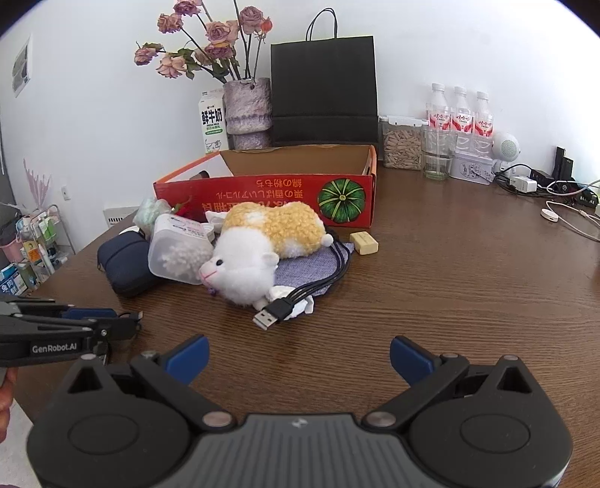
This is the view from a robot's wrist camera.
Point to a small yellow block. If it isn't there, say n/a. column 363, row 242
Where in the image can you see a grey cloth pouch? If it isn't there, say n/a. column 311, row 265
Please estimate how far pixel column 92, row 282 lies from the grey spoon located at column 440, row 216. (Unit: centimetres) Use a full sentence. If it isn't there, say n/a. n/a
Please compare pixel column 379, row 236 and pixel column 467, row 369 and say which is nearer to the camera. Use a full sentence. Pixel column 379, row 236 and pixel column 467, row 369 differ in depth, and the closer of them is pixel column 467, row 369.
